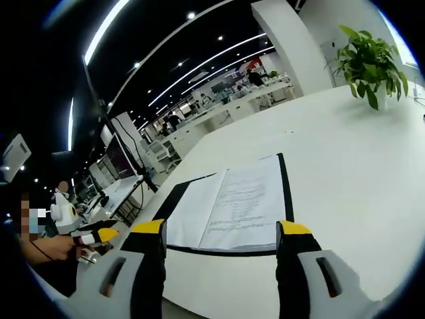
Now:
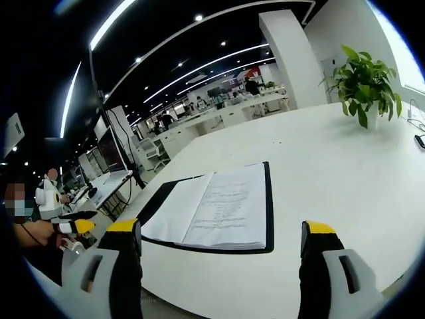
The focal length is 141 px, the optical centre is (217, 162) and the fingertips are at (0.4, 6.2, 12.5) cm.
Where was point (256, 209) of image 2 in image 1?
[274, 205]
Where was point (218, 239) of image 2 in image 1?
[237, 241]
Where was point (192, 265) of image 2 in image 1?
[209, 270]
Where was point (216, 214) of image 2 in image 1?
[232, 214]
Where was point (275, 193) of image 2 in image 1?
[292, 187]
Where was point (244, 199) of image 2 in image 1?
[261, 196]
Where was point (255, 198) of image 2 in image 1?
[273, 193]
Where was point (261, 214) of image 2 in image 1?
[280, 212]
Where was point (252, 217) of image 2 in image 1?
[270, 215]
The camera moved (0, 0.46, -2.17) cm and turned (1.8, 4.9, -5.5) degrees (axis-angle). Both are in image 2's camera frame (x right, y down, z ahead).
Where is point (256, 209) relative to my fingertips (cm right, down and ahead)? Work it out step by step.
In image 1: (274, 205)
Lens distortion: small
Without the rotation = (274, 205) rotated by (-1.8, -4.9, 5.5) degrees = (256, 213)
Shift in y = 213 - 209 = 4 px, too small to triangulate
Estimated depth ≈ 29.4 cm
Right of the camera ≈ 8.6 cm
Down from the camera ≈ 10.5 cm
From the fingertips = (right, down, depth) - fingertips = (8.6, 10.5, 29.4) - (0.4, 6.2, 12.5) = (8.2, 4.3, 16.9) cm
Would the fingertips close on that exact spot? no
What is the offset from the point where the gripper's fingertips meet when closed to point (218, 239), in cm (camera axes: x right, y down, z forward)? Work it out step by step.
In image 1: (237, 241)
Lens distortion: too large to triangulate
Estimated depth ≈ 25.5 cm
Right of the camera ≈ 0.2 cm
Down from the camera ≈ 15.7 cm
From the fingertips = (right, down, depth) - fingertips = (0.2, 15.7, 25.5) - (0.4, 6.2, 12.5) = (-0.2, 9.5, 13.0) cm
Would the fingertips close on that exact spot? no
